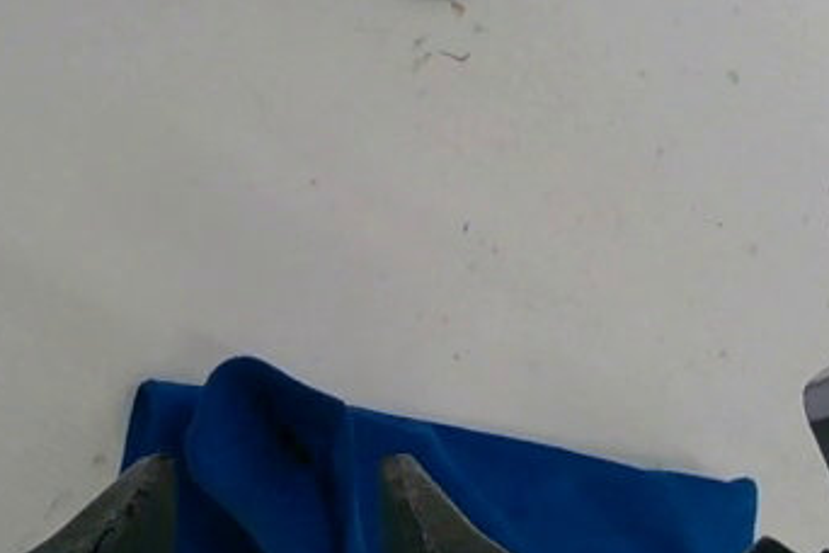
The TCP must translate sideways to align with the blue cloth near (236, 447), by 1.1 inches to the left.
Moving straight along its axis, the tool tip reaches the level of the blue cloth near (236, 447) after 4.8 inches.
